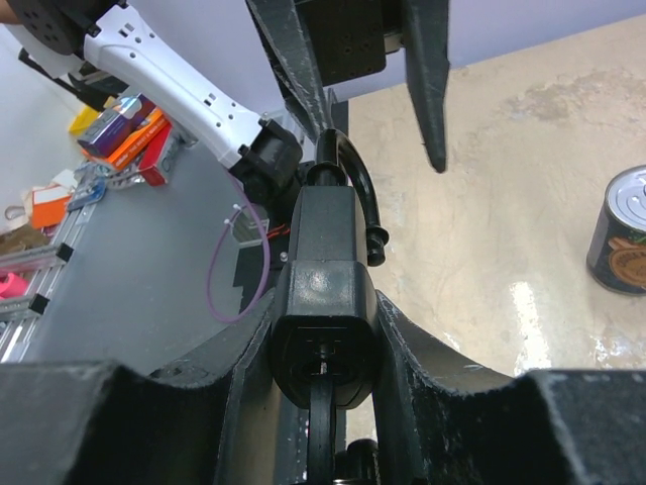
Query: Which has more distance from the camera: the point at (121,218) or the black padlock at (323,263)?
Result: The point at (121,218).
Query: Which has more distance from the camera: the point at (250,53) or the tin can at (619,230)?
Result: The point at (250,53).
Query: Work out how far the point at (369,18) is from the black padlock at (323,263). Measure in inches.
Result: 6.0 inches.
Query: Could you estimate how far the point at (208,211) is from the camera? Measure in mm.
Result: 674 millimetres.
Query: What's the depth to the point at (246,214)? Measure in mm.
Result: 631 millimetres.
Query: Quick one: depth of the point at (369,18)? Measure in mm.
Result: 194 millimetres.
